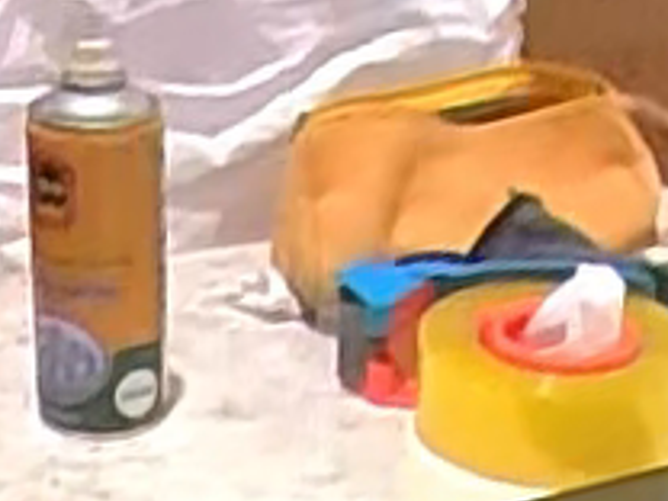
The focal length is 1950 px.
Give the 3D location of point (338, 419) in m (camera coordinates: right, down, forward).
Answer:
(0.002, 0.083, 0.967)

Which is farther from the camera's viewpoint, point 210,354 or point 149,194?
point 210,354

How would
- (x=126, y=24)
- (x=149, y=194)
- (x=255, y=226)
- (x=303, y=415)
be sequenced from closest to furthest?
(x=149, y=194), (x=303, y=415), (x=255, y=226), (x=126, y=24)

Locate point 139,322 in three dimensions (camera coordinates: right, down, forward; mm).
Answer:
(-90, 34, 904)

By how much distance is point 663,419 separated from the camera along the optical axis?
2.980ft

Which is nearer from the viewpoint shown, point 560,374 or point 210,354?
point 560,374

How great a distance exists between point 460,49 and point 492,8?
0.061m

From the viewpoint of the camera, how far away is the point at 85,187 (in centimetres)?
88.1

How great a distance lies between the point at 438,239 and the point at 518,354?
0.468 ft

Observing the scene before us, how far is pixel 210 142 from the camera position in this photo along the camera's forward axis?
1.174m

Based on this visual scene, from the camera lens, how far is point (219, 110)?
1165 millimetres

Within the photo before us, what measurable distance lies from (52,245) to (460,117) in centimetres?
31.9

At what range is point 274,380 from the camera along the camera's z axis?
3.286 feet

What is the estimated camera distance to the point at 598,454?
2.941 ft

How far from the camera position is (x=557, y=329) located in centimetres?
92.3

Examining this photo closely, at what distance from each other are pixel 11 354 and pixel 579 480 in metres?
0.321

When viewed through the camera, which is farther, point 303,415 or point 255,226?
point 255,226

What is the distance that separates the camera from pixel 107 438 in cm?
93.0

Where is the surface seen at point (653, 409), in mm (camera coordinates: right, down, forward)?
(146, 73, 912)

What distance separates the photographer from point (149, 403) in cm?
93.2

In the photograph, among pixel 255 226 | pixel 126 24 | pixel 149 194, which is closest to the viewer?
pixel 149 194

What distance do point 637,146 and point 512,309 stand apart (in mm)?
190

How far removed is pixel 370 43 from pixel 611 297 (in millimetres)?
310
